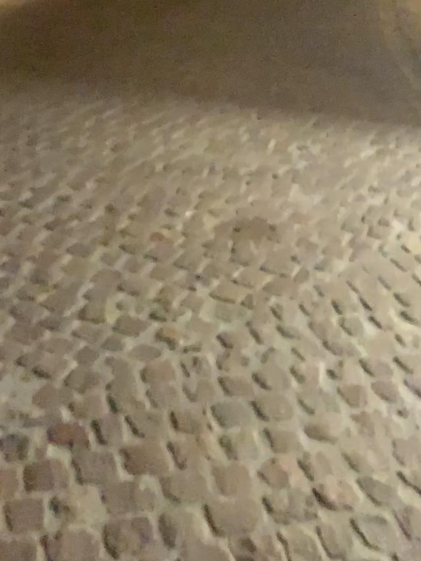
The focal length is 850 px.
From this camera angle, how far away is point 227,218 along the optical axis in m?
3.02

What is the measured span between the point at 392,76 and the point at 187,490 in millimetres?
3551

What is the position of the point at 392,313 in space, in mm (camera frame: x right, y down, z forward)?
(531, 96, 2482)

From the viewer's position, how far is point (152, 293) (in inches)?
98.2

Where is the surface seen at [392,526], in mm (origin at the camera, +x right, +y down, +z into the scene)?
(372, 502, 1728)

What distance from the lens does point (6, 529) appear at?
1635 millimetres

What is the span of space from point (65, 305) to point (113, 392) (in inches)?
17.3

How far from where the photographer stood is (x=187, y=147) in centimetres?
365

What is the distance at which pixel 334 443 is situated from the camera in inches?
76.5

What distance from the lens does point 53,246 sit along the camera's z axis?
8.98ft

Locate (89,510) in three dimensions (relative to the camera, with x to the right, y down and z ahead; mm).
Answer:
(-246, 467, 1703)

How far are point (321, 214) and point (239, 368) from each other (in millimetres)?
1088

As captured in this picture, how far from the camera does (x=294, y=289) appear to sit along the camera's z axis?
101 inches

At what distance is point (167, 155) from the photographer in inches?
140

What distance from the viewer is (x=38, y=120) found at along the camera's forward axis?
3864 millimetres
